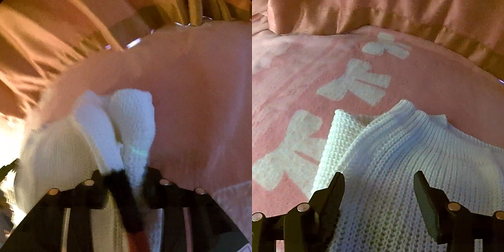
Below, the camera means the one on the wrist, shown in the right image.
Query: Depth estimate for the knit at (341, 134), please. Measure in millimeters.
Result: 158
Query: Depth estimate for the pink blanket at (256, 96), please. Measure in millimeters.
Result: 200
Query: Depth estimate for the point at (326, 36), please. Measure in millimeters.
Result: 309
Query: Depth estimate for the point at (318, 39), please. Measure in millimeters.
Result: 297
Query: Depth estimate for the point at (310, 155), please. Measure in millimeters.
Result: 168
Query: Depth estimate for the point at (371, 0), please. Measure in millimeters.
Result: 258
